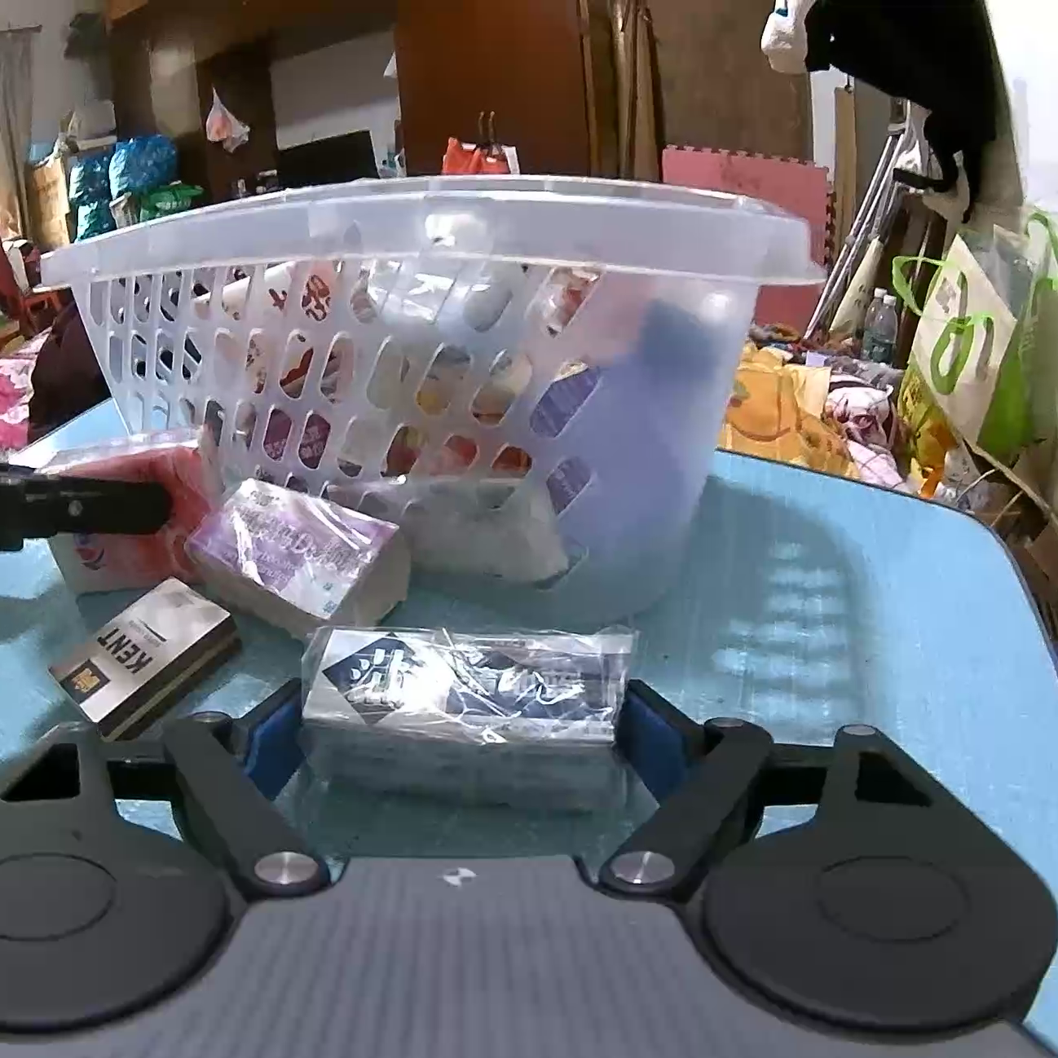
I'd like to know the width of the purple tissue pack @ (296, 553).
1.7 in
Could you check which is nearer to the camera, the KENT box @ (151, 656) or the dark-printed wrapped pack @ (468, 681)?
the dark-printed wrapped pack
